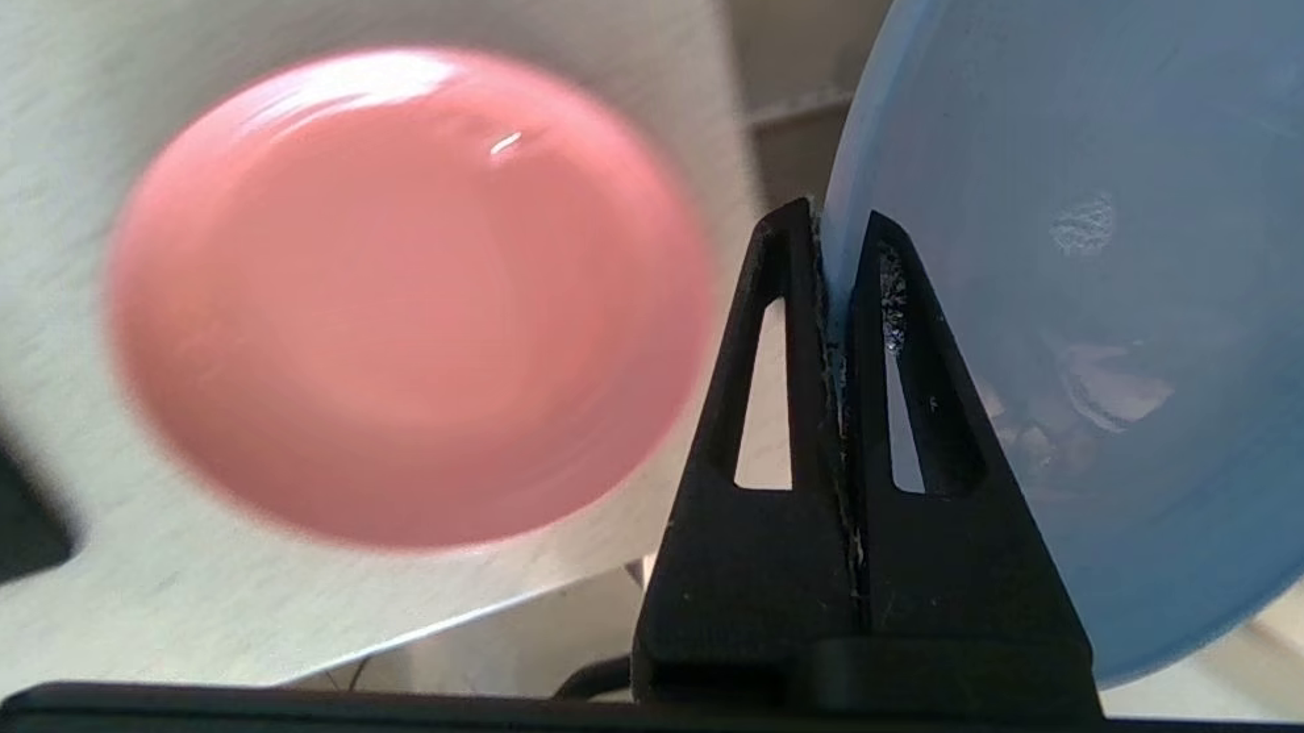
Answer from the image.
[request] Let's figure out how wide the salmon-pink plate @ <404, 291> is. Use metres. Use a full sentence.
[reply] Edge to edge, the salmon-pink plate @ <404, 291> spans 0.201 metres.
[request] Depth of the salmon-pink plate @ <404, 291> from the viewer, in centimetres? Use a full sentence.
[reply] The estimated depth of the salmon-pink plate @ <404, 291> from the camera is 31.4 centimetres.
